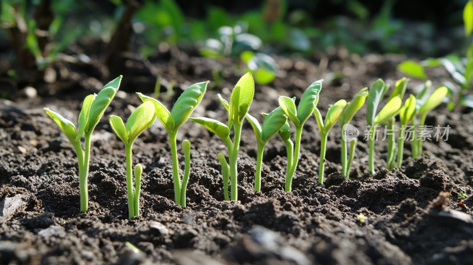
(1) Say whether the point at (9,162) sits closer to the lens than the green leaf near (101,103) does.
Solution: nope
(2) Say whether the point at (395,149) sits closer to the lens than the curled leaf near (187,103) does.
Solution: nope
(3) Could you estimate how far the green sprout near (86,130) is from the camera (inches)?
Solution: about 18.1 in
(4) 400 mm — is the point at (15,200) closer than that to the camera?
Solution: nope
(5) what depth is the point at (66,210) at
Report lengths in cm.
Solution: about 48.3 cm
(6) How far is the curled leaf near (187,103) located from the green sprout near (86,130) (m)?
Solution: about 0.064 m
